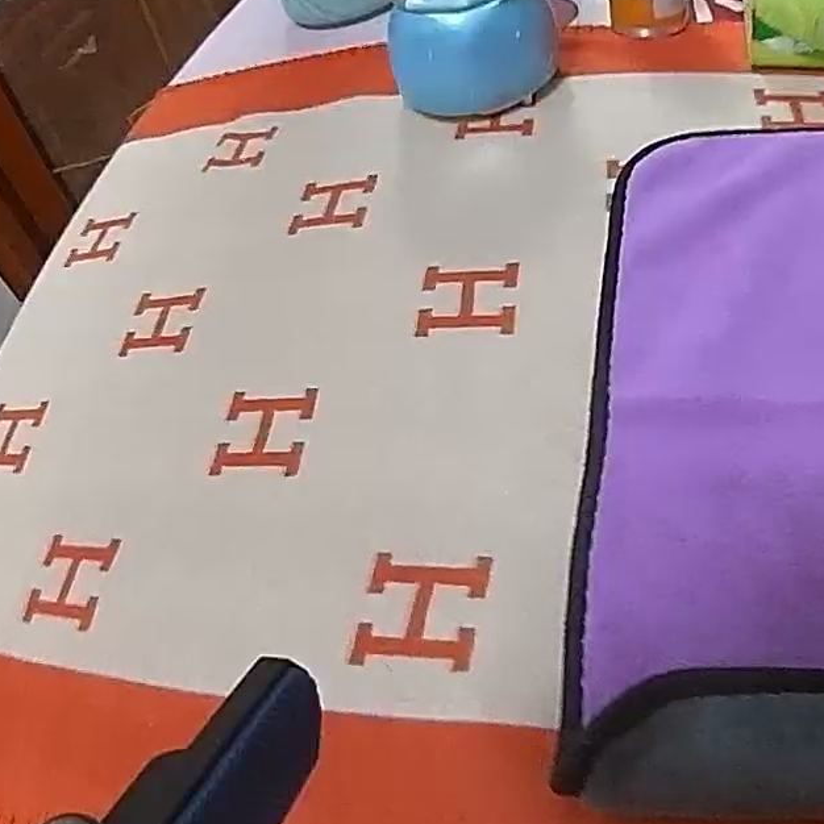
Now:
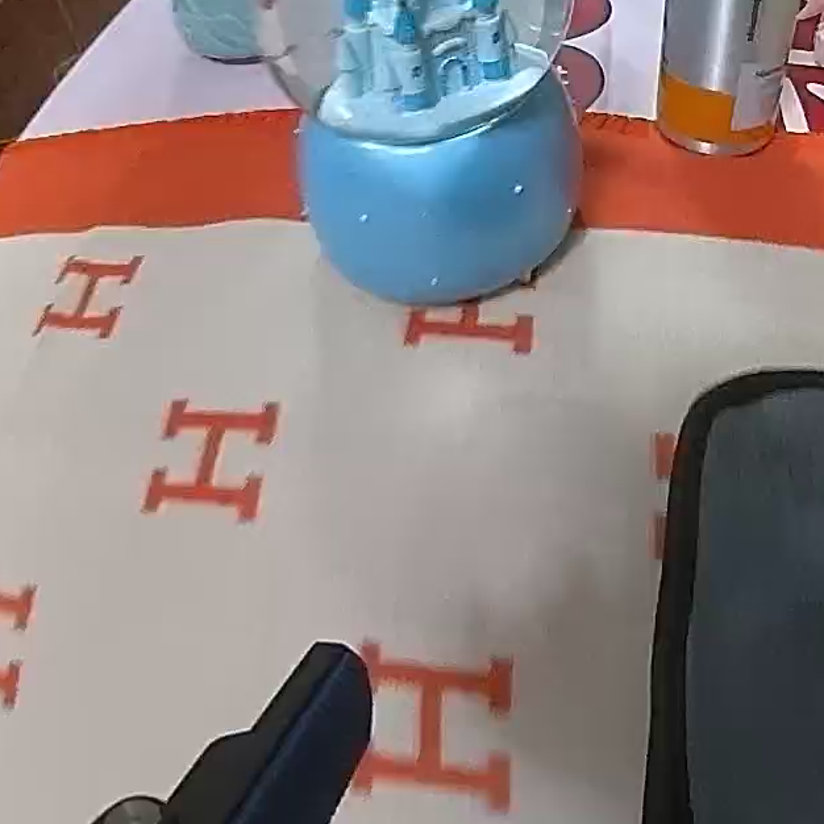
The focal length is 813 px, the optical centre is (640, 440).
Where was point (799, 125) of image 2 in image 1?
[706, 18]
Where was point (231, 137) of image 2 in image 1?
[334, 62]
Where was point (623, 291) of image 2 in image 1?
[589, 105]
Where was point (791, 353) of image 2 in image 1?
[692, 124]
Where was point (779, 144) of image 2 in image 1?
[693, 28]
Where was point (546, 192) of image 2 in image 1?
[535, 44]
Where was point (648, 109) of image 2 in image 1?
[605, 19]
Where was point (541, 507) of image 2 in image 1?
[538, 196]
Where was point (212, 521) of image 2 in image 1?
[334, 230]
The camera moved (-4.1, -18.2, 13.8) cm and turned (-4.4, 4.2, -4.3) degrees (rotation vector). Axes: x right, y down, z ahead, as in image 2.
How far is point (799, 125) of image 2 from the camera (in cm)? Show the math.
Match in image 1: (706, 18)
Lens distortion: too large to triangulate
Depth ≈ 34.9 cm
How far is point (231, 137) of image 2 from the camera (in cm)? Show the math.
Match in image 1: (334, 62)
Lens distortion: too large to triangulate
Depth ≈ 33.2 cm
